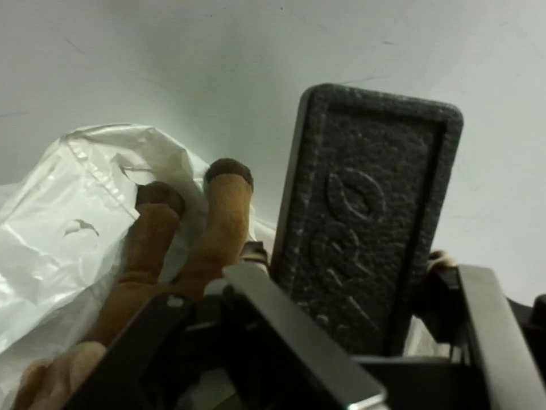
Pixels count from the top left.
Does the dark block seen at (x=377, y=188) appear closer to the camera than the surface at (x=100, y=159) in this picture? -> yes
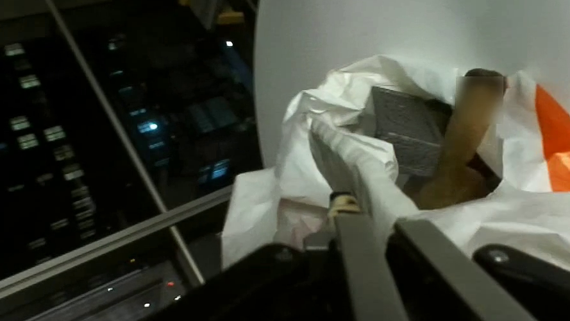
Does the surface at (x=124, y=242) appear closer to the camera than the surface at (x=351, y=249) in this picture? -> no
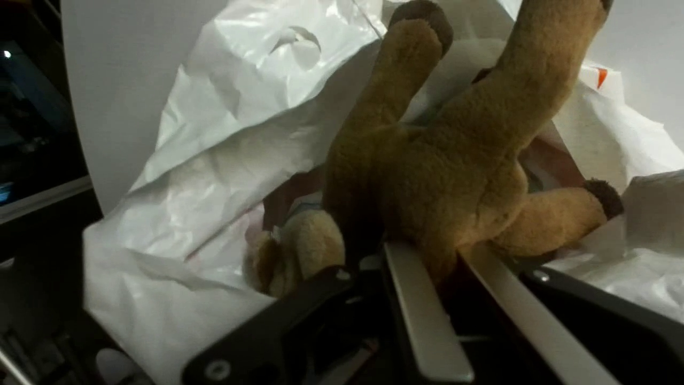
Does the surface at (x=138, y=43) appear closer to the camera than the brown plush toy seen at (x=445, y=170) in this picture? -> no
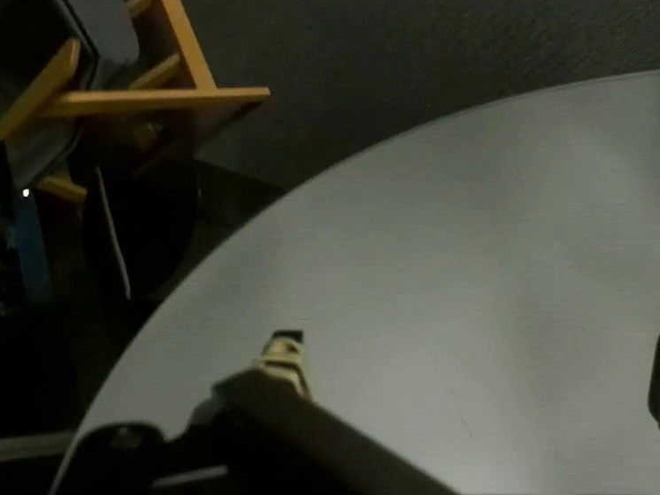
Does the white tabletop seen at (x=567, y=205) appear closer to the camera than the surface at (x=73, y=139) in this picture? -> yes
